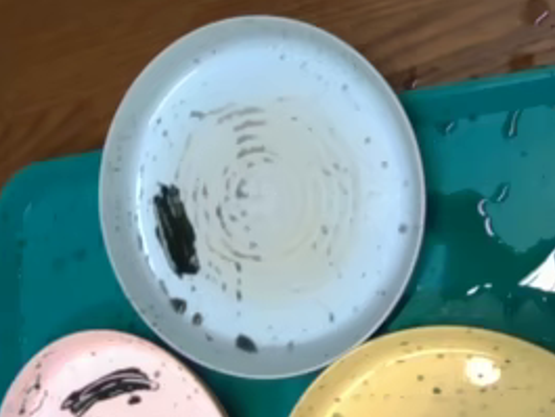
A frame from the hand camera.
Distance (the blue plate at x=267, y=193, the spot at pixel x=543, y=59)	15cm
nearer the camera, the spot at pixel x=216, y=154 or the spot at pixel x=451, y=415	the spot at pixel x=451, y=415
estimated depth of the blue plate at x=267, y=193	37cm
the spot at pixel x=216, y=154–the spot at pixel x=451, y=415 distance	18cm
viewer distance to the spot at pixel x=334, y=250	35cm
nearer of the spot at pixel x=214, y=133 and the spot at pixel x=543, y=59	the spot at pixel x=543, y=59
